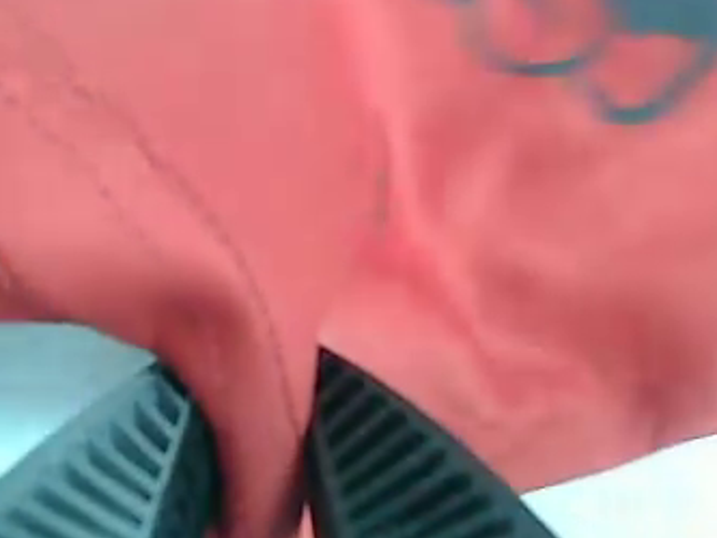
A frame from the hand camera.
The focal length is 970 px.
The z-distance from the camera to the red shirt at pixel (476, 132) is 0.17 m.
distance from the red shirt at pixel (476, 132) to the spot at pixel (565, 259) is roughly 0.03 m
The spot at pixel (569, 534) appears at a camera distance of 0.22 m.
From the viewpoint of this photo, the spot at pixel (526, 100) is 0.17 m away.
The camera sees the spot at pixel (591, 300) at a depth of 0.18 m.
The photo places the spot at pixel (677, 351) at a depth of 0.18 m.
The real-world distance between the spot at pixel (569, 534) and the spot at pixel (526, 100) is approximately 0.10 m.
